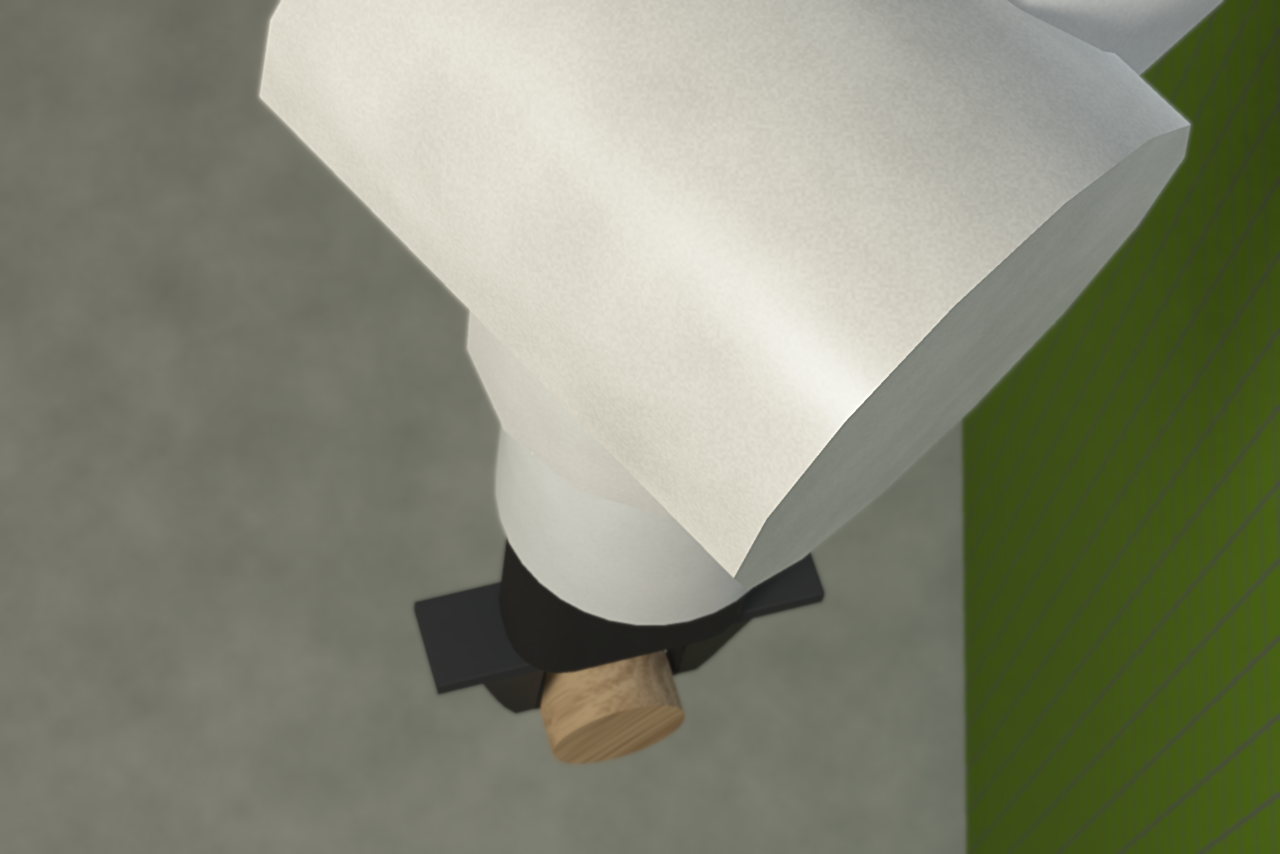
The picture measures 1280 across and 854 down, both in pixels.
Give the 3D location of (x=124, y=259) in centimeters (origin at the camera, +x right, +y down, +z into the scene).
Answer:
(-32.4, -10.5, 190.8)

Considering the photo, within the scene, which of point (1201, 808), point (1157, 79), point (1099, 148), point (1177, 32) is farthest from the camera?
point (1157, 79)

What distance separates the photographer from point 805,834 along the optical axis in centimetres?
181.4

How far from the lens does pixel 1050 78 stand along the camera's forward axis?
0.475 m

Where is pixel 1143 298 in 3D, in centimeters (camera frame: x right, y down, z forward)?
(21.0, -5.4, 126.3)

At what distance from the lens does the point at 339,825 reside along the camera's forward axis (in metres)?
1.810

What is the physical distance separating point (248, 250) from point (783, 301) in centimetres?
147.6

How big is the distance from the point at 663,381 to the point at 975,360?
0.066 metres

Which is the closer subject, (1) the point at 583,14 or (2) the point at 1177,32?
(1) the point at 583,14

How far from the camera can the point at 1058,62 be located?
478mm

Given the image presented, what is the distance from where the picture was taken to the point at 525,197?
18.90 inches

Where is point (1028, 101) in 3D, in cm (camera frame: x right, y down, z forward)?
(6.0, -5.0, 47.0)

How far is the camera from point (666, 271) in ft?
1.541

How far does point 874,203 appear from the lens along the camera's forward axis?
0.460 m

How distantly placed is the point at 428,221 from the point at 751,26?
6.7 centimetres

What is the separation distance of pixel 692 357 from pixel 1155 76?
2.668ft

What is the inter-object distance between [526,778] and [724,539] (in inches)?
53.00

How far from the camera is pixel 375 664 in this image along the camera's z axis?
72.36 inches

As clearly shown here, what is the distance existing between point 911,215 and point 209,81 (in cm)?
152.9

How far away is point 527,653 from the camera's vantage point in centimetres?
68.6

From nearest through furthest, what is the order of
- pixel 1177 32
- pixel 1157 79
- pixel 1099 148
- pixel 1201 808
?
pixel 1099 148
pixel 1177 32
pixel 1201 808
pixel 1157 79

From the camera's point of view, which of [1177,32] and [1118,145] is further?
[1177,32]
